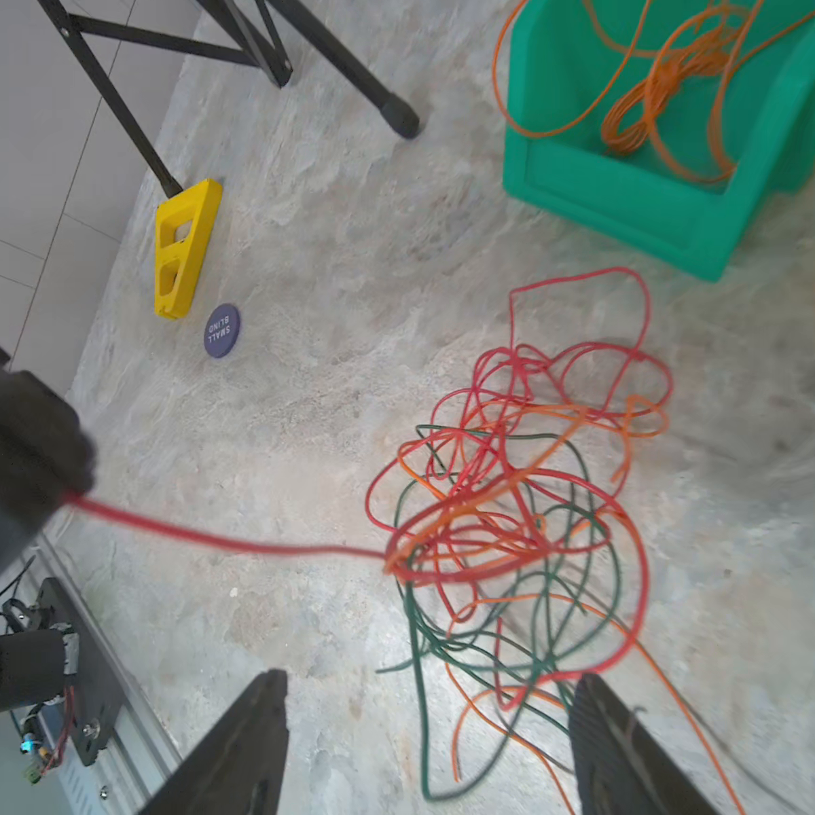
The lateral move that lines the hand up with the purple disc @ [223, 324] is 19cm to the left.
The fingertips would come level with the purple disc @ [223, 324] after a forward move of 36cm.
